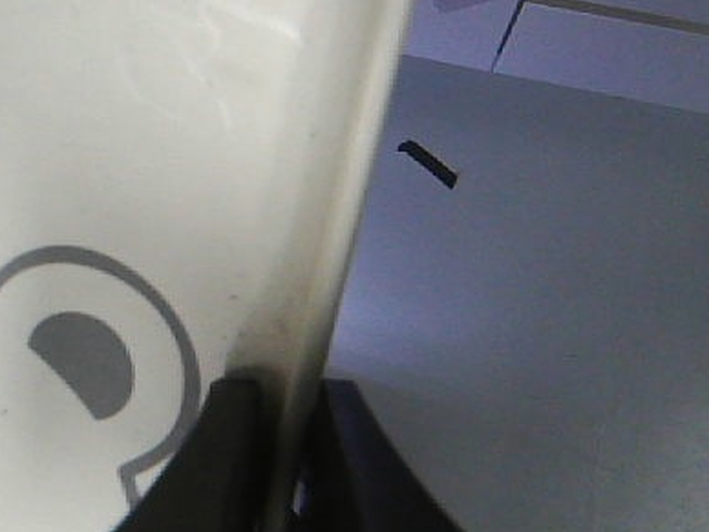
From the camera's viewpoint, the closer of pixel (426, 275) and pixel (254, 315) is pixel (254, 315).
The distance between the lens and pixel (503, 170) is 1118 millimeters.
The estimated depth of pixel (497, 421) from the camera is 1132 millimeters.
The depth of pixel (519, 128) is 1109 millimeters.
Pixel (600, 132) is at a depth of 1102 millimeters.
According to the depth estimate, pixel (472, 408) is 1133 millimeters from the camera.
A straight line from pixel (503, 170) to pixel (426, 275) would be 159 millimeters long.
